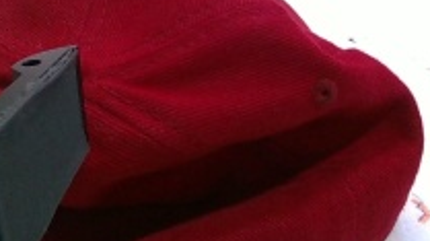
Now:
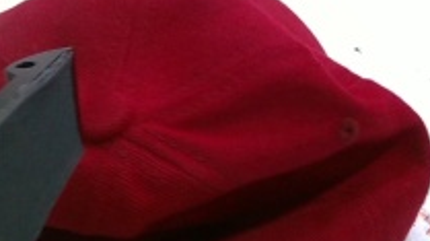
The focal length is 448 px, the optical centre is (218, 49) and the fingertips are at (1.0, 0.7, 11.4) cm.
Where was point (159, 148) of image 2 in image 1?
[112, 105]
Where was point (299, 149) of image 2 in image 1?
[270, 111]
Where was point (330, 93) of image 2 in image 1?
[304, 51]
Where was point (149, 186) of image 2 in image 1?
[98, 144]
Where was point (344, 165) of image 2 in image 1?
[325, 139]
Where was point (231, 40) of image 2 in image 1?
out of view
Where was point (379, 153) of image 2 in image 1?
[364, 129]
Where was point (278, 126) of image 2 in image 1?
[247, 85]
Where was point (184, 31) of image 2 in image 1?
out of view
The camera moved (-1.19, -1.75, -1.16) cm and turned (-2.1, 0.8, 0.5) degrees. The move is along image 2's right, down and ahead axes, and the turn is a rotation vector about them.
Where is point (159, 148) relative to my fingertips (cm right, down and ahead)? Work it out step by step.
Same point in image 1: (112, 105)
Lens distortion: small
With the camera's turn undone = (112, 105) rotated by (2.1, -0.8, -0.5) degrees = (106, 90)
Shift in y = 90 − 148 = -58 px
Pixels from centre = 90 − 49 = 41 px
Depth = (focal length × move down − pixels from centre × move ahead) / shift = (448 × (-1.75) − 41 × (-1.16)) / (-58) = (-784 − (-47.56)) / (-58) = -736.44 / (-58) = 12.7 cm
Right of the camera = (x − centre x) × depth / focal length = (159 − 218) × 12.7 / 448 = -1.7 cm
Down from the camera = (y − centre y) × depth / focal length = (148 − 49) × 12.7 / 448 = 2.8 cm
Offset = (right, down, depth) − fingertips = (-1.7, 2.8, 12.7) − (1.0, 0.7, 11.4) = (-2.7, 2.1, 1.3) cm
Between the fingers? no
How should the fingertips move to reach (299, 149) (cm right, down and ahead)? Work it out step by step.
Same point in image 1: (270, 111)
Lens distortion: small
With the camera's turn undone = (270, 111) rotated by (2.1, -0.8, -0.5) degrees = (264, 94)
Shift in y = 94 − 149 = -55 px
Pixels from centre = 94 − 49 = 45 px
Depth = (focal length × move down − pixels from centre × move ahead) / shift = (448 × (-1.75) − 45 × (-1.16)) / (-55) = (-784 − (-52.2)) / (-55) = -731.8 / (-55) = 13.3 cm
Right of the camera = (x − centre x) × depth / focal length = (299 − 218) × 13.3 / 448 = 2.4 cm
Down from the camera = (y − centre y) × depth / focal length = (149 − 49) × 13.3 / 448 = 3.0 cm
Offset = (right, down, depth) − fingertips = (2.4, 3.0, 13.3) − (1.0, 0.7, 11.4) = (1.4, 2.3, 1.9) cm
Between the fingers? no
